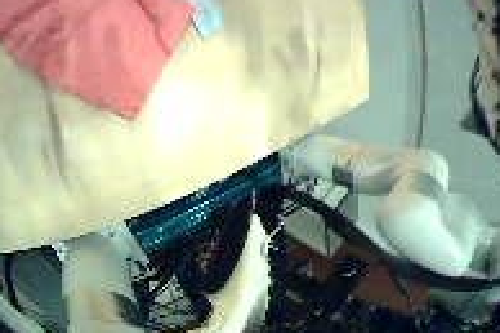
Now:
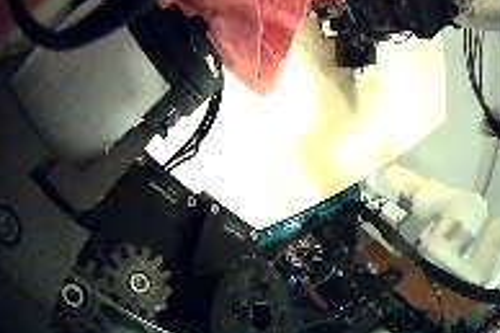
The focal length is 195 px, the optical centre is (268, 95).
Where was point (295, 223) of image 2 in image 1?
[199, 214]
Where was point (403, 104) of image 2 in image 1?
[326, 64]
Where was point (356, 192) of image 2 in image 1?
[278, 173]
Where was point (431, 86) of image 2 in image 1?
[354, 58]
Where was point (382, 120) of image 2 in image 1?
[304, 74]
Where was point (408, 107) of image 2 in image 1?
[332, 70]
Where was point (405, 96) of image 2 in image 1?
[329, 57]
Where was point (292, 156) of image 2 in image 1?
[183, 90]
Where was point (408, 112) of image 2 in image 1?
[332, 75]
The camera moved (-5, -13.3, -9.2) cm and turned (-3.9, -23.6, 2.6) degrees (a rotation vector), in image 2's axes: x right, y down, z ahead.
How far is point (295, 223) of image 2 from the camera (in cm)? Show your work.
In image 1: (199, 214)
Lens distortion: too large to triangulate
Estimated depth ≈ 42.7 cm
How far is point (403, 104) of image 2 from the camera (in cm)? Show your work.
In image 1: (326, 64)
Lens distortion: too large to triangulate
Estimated depth ≈ 44.0 cm
